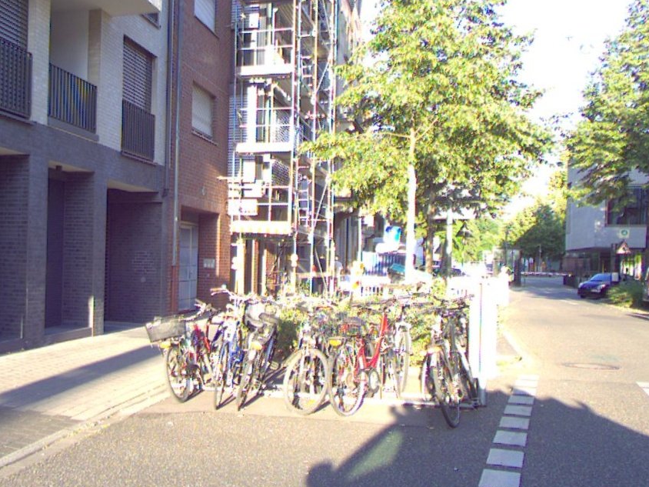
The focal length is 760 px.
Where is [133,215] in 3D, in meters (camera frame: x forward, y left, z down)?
(16.67, 4.26, -0.62)

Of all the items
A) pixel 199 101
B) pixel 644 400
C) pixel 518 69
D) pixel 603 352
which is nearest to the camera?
pixel 644 400

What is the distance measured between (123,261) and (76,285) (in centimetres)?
350

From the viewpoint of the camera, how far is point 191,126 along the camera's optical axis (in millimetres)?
18266

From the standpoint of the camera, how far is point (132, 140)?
15.0 metres

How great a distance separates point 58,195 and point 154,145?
3426 millimetres

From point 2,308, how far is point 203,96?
32.3 feet

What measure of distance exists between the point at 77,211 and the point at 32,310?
8.90ft

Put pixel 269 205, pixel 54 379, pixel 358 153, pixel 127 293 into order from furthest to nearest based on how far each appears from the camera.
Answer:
pixel 269 205 → pixel 127 293 → pixel 358 153 → pixel 54 379

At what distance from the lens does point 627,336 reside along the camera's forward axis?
1746cm

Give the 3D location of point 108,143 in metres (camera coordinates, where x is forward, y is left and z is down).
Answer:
(13.71, 3.97, -1.80)

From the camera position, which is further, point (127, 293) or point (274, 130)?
point (274, 130)

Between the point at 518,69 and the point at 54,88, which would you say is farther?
the point at 518,69

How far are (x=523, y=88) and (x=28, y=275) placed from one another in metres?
16.0

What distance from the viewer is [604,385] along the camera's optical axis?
33.3 feet

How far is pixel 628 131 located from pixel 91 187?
93.6 ft

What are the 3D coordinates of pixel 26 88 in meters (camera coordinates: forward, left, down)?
(10.86, 4.44, -2.25)

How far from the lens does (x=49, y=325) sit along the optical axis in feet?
41.7

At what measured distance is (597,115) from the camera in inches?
1541

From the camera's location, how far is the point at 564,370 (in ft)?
37.9

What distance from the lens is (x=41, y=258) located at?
1124 cm

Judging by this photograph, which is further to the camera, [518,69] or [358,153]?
[518,69]

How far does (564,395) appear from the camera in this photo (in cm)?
914
